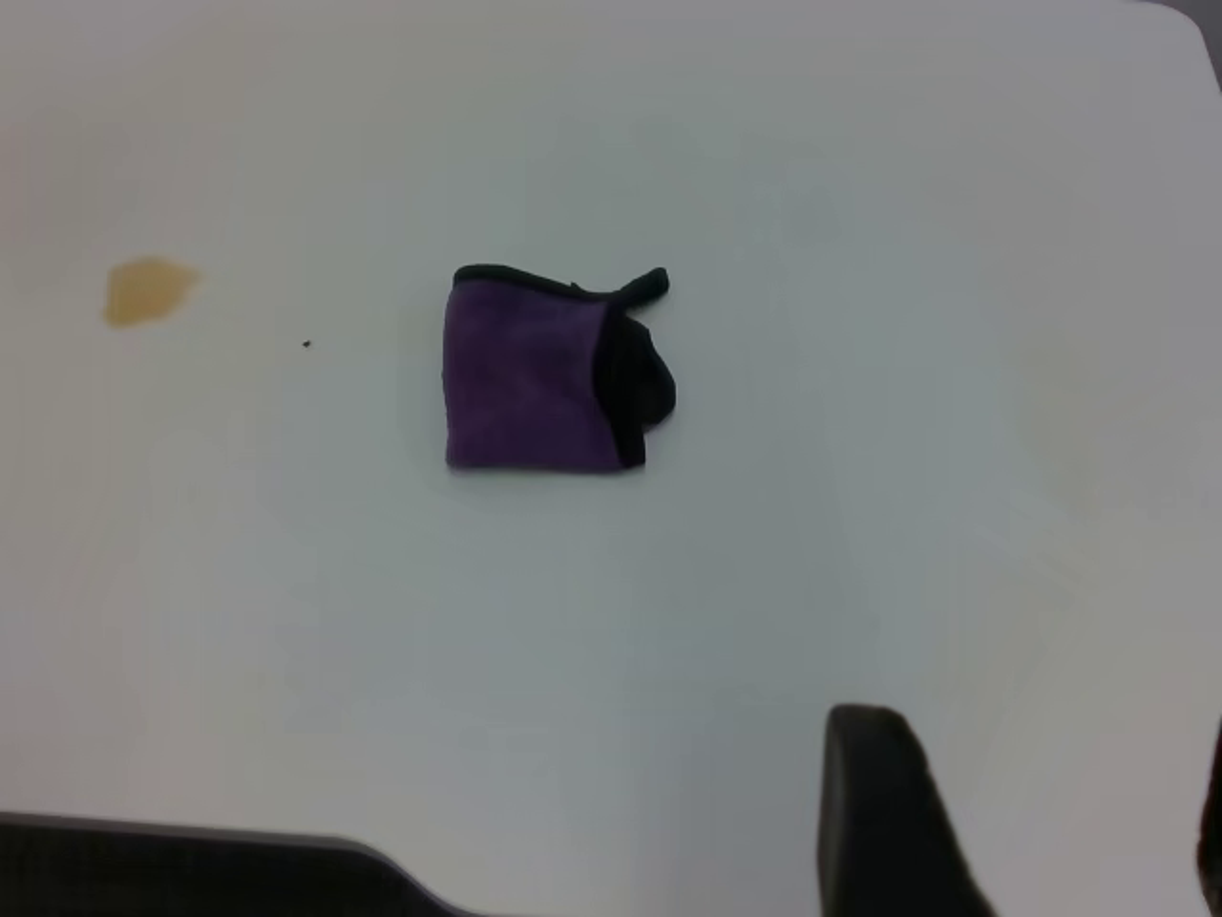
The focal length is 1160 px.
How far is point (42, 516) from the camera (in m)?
0.535
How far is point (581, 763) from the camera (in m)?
0.482
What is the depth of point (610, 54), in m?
0.718
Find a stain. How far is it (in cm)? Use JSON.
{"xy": [147, 291], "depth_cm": 60.7}
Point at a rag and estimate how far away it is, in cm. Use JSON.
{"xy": [545, 373], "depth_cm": 56.9}
